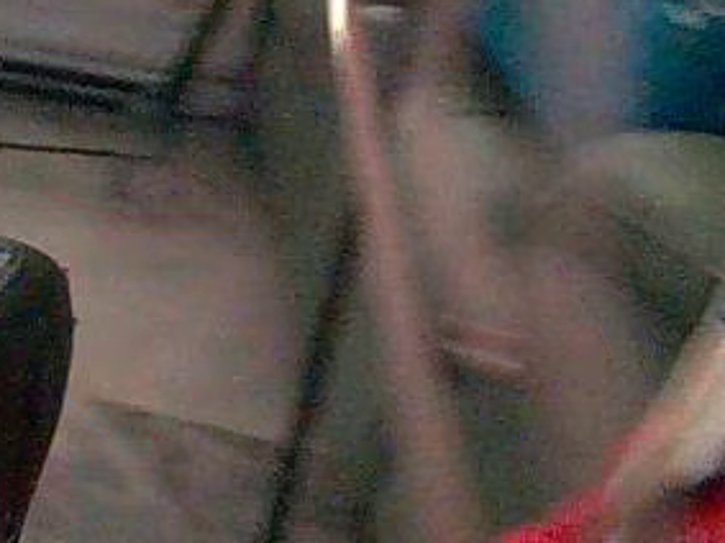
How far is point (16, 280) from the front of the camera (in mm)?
89

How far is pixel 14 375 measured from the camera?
0.279 ft

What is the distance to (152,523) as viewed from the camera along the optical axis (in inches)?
35.54

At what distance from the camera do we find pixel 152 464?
947 mm

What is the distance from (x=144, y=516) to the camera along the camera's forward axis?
0.906 m

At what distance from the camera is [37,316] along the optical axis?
91 millimetres

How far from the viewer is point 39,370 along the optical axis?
3.58 inches

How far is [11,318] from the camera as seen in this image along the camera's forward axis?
0.084 metres
